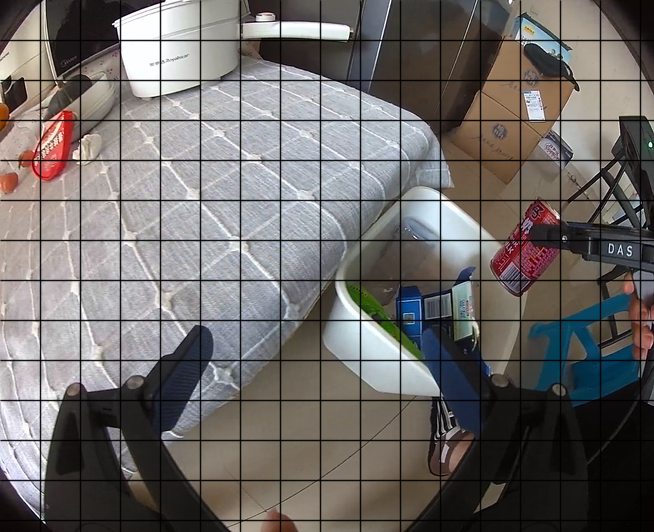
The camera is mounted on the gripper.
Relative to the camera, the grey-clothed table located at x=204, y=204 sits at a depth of 20 centimetres.
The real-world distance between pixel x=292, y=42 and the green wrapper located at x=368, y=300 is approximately 70 centimetres.
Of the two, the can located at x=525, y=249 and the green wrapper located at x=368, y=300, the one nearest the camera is the can.
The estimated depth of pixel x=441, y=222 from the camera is 34 centimetres.
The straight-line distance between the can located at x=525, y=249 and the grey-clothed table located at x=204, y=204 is 29 centimetres.
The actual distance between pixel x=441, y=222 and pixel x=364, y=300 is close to 18 centimetres.
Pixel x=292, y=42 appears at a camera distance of 51 centimetres.
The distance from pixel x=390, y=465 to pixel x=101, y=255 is 55 centimetres.
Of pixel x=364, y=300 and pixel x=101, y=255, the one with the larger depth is pixel x=364, y=300.
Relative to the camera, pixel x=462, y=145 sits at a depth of 91 centimetres.
